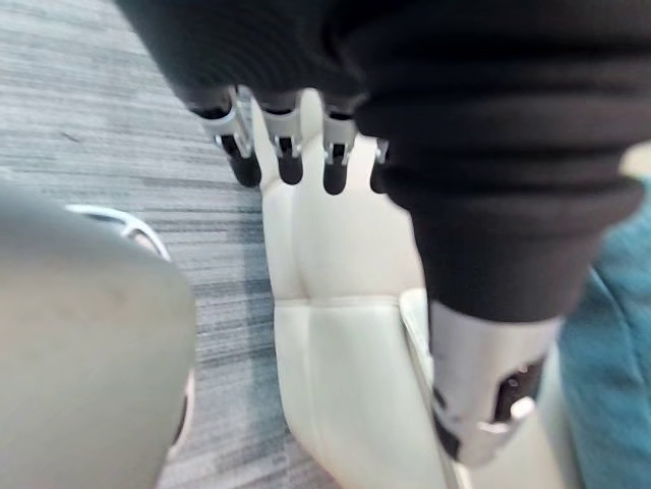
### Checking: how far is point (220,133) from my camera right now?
4.9in

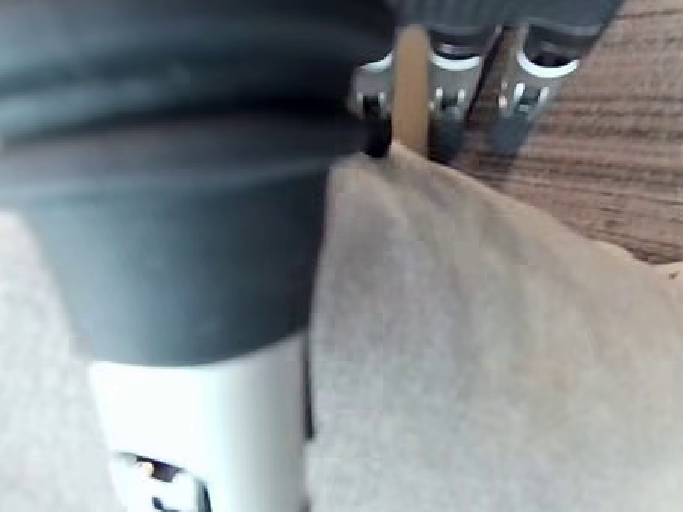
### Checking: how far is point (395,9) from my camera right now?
2.5in

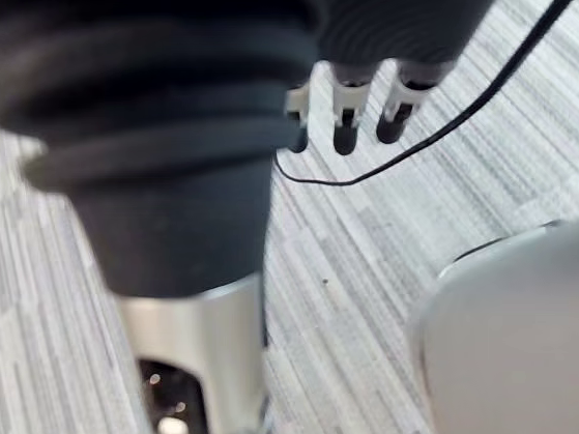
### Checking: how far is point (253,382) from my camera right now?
2.5in

